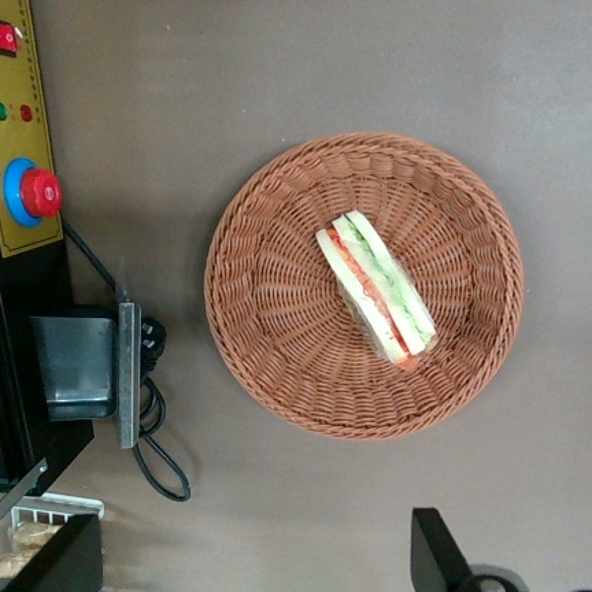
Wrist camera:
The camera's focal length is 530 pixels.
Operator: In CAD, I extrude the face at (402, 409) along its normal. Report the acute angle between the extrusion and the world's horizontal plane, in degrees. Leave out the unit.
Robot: 34
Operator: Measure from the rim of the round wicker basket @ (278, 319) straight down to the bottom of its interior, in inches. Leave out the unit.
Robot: 1.7
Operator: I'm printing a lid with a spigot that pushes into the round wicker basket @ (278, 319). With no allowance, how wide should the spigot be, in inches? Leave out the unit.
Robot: 10.7
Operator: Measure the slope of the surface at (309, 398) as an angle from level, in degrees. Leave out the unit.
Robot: 56
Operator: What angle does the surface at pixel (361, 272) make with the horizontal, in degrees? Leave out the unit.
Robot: 41
